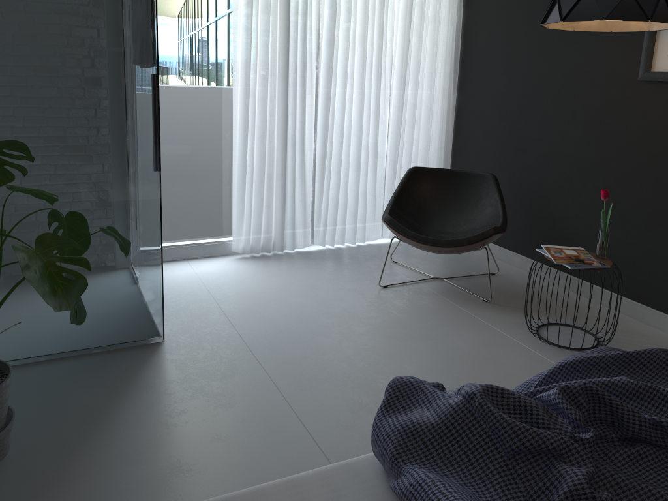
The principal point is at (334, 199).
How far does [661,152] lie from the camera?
310 cm

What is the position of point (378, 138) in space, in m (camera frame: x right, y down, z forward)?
(0.34, -0.46, 4.43)

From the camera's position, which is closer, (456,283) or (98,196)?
(98,196)

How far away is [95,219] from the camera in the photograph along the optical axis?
255cm

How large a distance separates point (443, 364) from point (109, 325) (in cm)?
156

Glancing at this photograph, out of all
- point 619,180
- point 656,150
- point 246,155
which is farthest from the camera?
point 246,155

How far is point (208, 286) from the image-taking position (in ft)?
11.6

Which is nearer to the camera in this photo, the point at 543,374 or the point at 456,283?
the point at 543,374

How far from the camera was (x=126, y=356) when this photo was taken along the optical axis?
2.64 metres

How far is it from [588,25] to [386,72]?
1.65 meters

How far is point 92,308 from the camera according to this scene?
2623 mm

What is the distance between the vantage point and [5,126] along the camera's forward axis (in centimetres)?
232

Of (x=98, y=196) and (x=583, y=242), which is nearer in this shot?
(x=98, y=196)

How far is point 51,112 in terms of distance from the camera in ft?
7.83

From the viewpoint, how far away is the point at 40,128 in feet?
7.81

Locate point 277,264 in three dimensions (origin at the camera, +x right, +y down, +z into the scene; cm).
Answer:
(-39, 45, 398)

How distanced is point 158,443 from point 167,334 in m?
0.87

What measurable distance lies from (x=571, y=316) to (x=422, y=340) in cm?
99

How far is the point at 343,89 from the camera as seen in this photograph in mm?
4162

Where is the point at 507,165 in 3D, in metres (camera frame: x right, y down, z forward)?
(1.26, -0.24, 4.16)

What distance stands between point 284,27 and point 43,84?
6.20 feet

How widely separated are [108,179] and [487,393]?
1.93 m

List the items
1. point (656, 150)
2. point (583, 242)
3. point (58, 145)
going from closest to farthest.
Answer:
point (58, 145) → point (656, 150) → point (583, 242)
